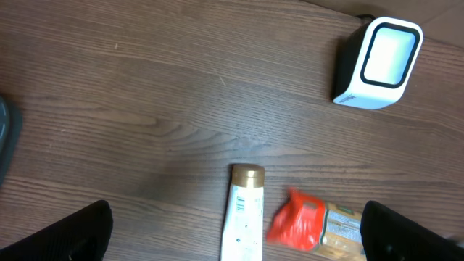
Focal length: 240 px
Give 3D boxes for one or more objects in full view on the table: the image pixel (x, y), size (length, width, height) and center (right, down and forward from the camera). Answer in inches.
- white and black speaker: [375, 66]; [4.5, 3.4, 3.6]; [8.6, -3.8, 14.5] in

